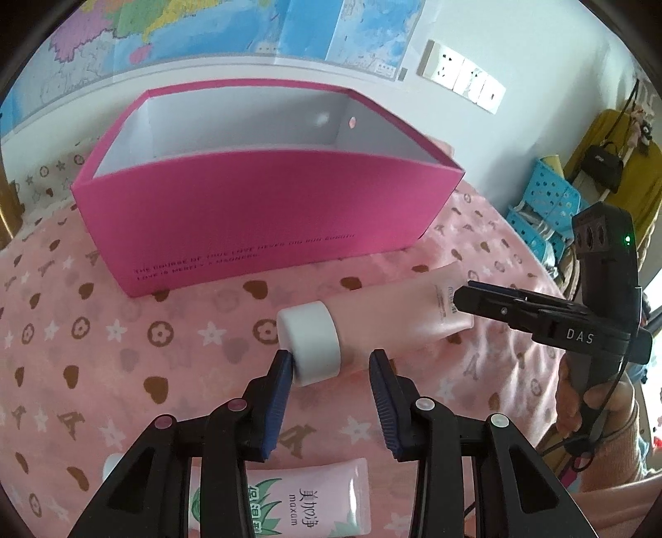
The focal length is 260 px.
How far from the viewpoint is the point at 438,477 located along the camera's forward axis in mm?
47

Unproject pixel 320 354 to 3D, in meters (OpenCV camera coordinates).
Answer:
(-0.006, 0.031, 0.122)

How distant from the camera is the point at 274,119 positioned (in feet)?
0.977

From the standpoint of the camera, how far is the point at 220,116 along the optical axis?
258 millimetres

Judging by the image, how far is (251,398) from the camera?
83mm

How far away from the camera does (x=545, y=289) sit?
298 mm

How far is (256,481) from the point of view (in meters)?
0.096

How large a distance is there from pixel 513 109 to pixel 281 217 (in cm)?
69.1

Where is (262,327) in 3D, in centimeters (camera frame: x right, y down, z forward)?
(-4.9, 2.5, 17.3)

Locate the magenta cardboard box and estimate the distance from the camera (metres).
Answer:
(257, 207), 0.146 metres

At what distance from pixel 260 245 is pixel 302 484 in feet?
0.509

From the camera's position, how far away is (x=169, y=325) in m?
0.154

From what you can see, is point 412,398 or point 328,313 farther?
point 328,313

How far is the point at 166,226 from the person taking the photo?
0.412 feet

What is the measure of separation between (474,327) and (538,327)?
0.344 feet

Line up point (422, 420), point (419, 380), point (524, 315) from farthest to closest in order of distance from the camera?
point (419, 380), point (524, 315), point (422, 420)

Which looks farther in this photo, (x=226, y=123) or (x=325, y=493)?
(x=226, y=123)

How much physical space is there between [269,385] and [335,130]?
0.391 m
